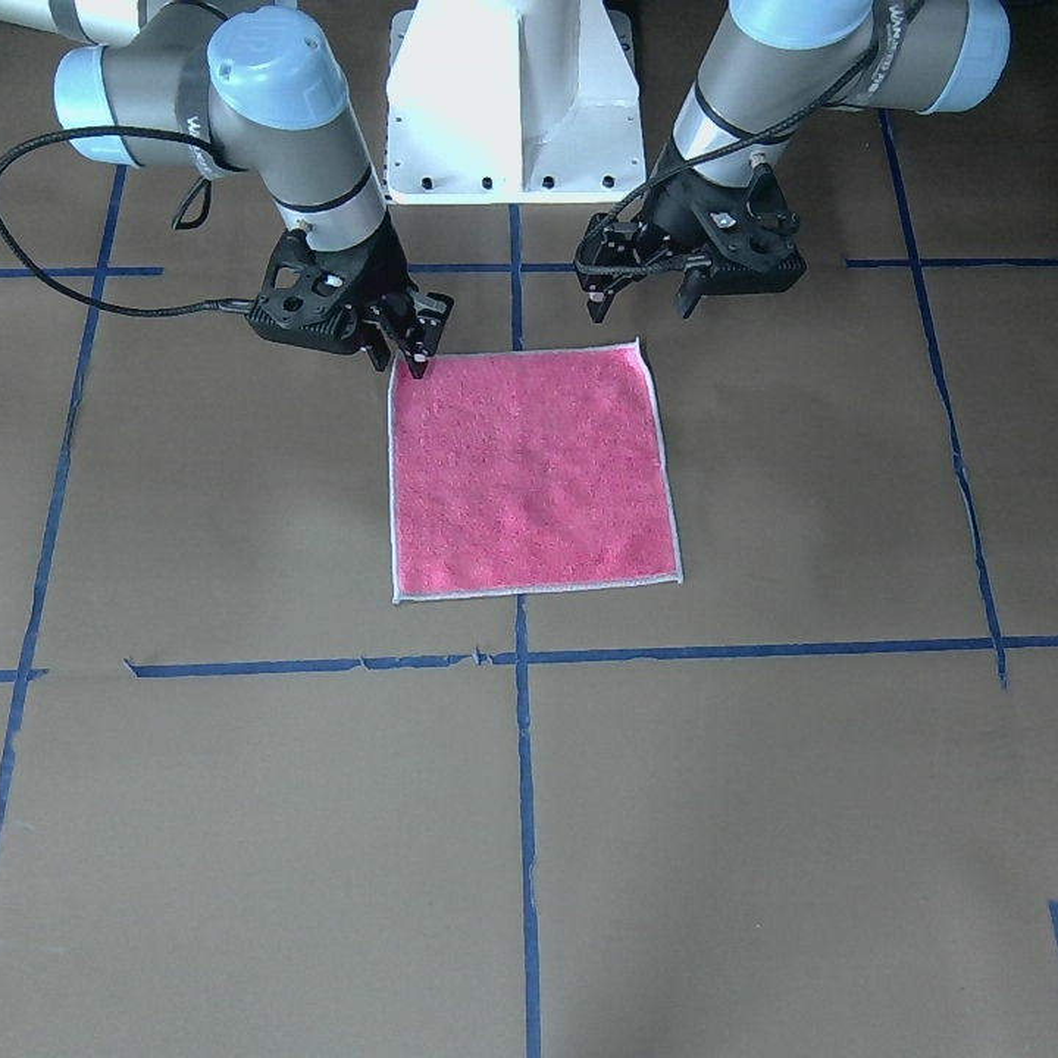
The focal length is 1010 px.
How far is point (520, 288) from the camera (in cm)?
98.2
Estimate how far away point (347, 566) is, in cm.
85.8
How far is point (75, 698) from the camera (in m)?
0.81
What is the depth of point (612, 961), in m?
0.75
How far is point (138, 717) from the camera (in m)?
0.81
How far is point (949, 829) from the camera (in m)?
0.79
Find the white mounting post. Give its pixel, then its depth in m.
(487, 100), 1.004 m
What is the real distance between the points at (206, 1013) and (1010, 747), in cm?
64.2
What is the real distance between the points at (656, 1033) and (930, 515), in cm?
48.9
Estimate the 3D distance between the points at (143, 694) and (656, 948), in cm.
44.7
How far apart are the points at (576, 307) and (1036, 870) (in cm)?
62.8
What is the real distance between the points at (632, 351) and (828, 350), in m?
0.19
